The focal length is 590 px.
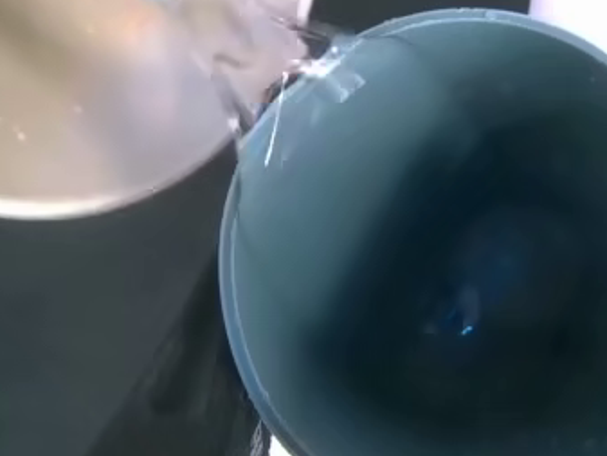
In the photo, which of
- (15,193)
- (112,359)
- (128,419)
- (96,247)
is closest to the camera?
(128,419)

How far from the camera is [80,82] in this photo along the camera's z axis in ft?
0.431

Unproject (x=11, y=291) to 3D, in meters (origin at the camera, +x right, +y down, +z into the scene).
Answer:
(-0.111, 0.025, 0.248)

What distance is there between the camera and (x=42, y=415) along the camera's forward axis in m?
0.303

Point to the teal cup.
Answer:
(465, 273)

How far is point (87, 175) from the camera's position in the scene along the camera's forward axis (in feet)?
0.380

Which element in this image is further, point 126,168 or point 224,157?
point 224,157

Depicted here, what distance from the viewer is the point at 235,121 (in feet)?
0.398

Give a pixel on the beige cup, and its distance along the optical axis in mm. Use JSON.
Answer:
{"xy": [35, 63], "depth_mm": 132}

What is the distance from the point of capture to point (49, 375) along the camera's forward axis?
0.292 metres

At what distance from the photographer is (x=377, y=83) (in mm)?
87

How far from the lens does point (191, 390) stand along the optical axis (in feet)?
0.281

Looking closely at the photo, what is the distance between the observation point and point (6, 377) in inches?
10.75

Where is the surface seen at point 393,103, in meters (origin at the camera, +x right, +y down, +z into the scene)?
(0.014, -0.020, 0.093)

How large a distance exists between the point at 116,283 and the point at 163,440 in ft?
0.718

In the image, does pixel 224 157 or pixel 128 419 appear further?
pixel 224 157

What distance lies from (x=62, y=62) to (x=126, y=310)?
0.620 feet

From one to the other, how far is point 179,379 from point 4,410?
0.236 metres

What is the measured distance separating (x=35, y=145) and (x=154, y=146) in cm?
2.0
